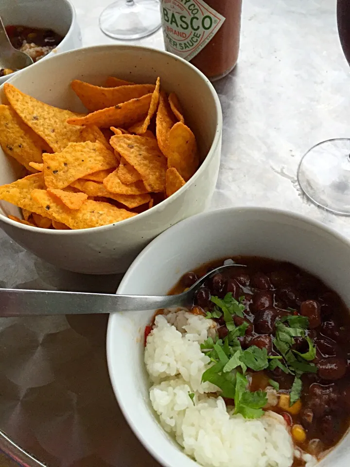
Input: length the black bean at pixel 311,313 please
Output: 0.015m.
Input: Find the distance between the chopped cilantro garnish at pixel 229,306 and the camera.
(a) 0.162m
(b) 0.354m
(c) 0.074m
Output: (b)
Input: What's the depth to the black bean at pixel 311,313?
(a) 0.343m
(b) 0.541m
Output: (a)
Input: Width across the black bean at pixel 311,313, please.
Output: 0.009m.
